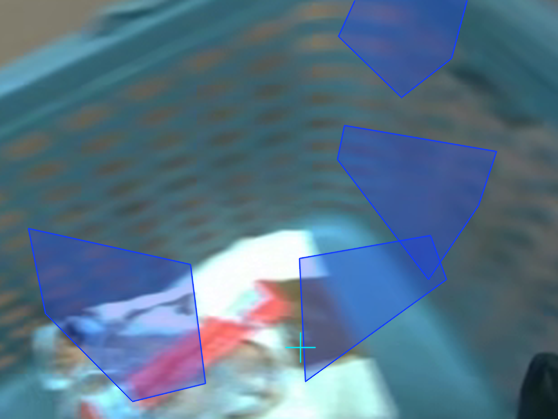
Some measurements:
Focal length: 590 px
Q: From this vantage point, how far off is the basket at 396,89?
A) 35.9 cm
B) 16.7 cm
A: A) 35.9 cm
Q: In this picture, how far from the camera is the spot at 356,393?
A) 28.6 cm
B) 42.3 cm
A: B) 42.3 cm
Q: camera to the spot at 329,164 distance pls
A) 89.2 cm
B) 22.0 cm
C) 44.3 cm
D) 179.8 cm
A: C) 44.3 cm
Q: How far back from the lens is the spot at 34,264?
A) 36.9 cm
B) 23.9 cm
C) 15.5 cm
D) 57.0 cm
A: A) 36.9 cm
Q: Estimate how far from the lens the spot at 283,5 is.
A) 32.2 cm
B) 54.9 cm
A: A) 32.2 cm
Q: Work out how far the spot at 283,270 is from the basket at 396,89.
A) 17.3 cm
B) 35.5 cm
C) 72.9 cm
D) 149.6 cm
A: A) 17.3 cm
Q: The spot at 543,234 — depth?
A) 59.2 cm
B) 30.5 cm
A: B) 30.5 cm
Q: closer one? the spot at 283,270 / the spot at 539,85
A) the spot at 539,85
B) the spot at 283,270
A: A) the spot at 539,85
